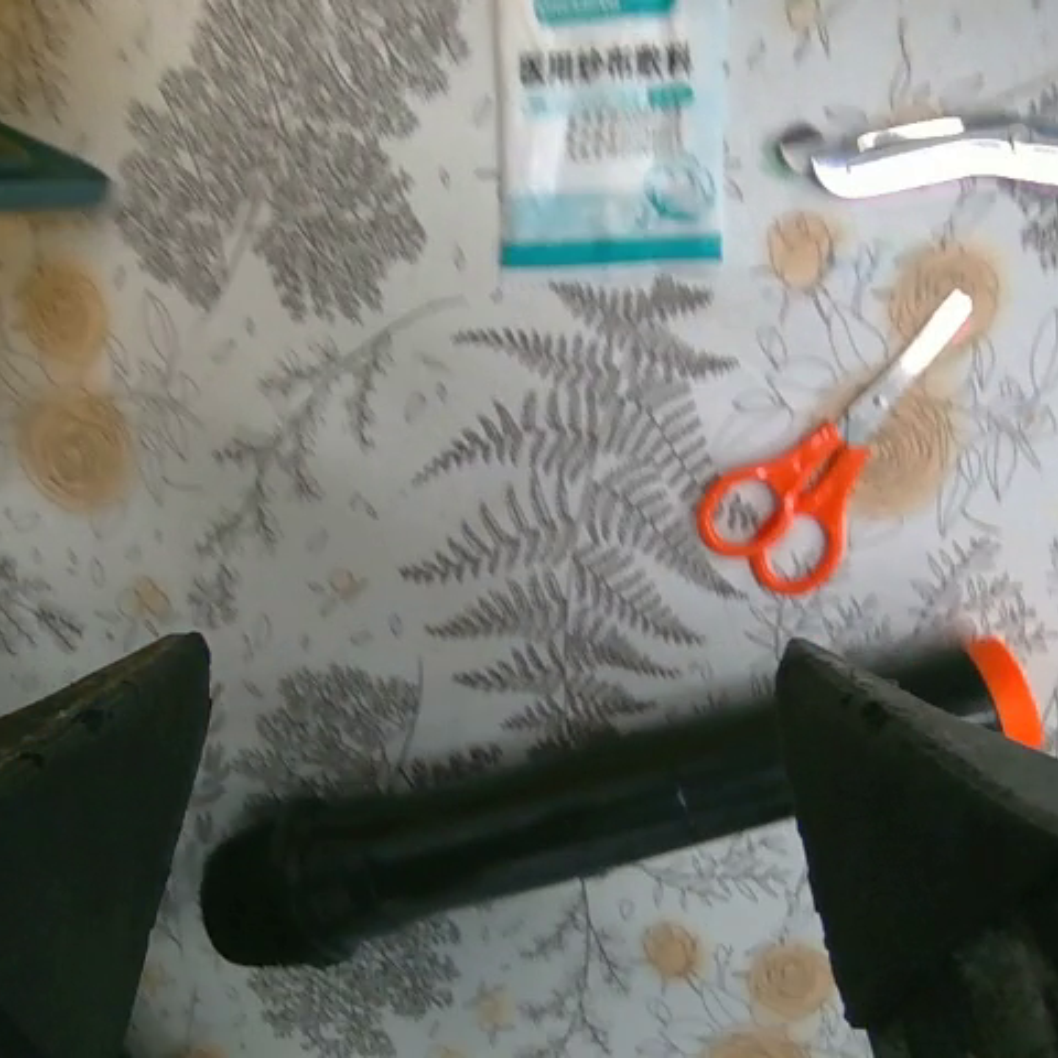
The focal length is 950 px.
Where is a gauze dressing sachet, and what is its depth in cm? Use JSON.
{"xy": [613, 65], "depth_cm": 24.2}
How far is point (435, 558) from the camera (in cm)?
28.6
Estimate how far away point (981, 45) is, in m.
0.23
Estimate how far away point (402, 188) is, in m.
0.26
